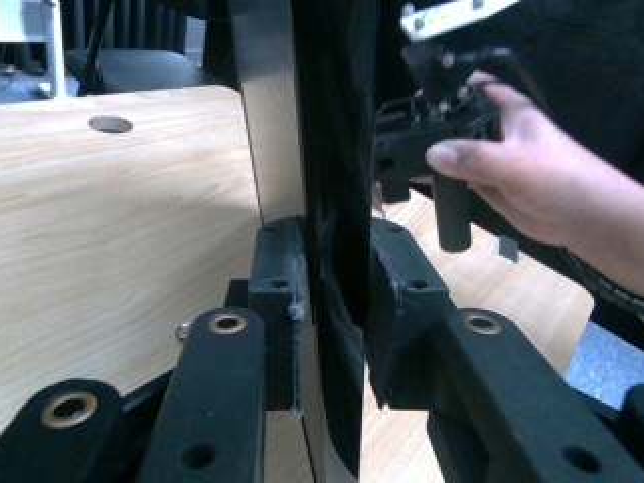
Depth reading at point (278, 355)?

~8.1 centimeters

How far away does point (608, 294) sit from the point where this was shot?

~30.8 centimeters

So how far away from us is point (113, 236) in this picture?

~34.1 centimeters

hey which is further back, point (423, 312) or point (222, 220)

point (222, 220)

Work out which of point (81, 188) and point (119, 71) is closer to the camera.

point (81, 188)

